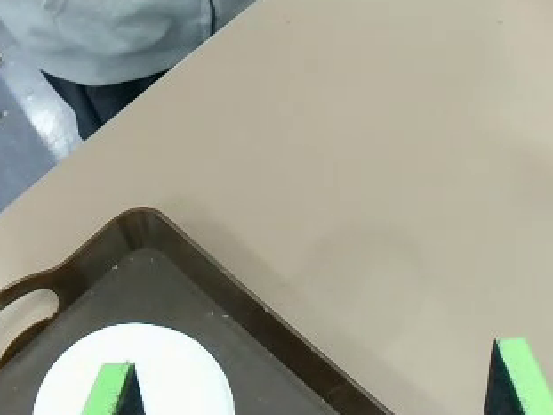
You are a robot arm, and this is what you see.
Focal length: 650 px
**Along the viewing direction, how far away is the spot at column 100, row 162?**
542 mm

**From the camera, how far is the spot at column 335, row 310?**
462 mm

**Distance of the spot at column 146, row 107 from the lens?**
568 mm

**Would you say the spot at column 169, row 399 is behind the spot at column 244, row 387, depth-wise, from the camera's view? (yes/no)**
no

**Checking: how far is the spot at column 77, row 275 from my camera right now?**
473 mm

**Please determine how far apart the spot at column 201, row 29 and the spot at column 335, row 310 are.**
386 mm

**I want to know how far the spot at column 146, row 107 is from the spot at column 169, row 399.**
350 mm

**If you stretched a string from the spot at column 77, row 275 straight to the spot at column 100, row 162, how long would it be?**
114 mm

